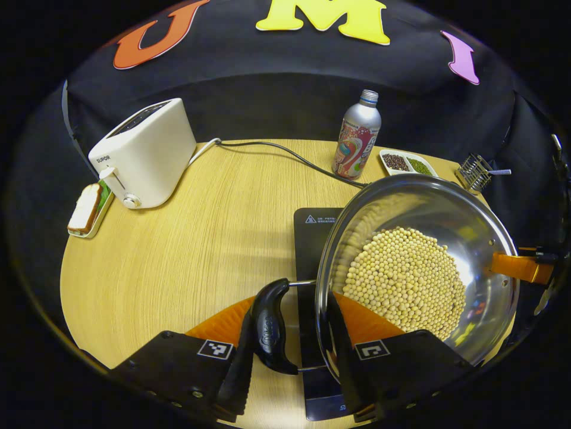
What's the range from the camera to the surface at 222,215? approximately 0.261 m
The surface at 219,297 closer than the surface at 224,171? yes
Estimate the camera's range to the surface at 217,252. approximately 0.227 m
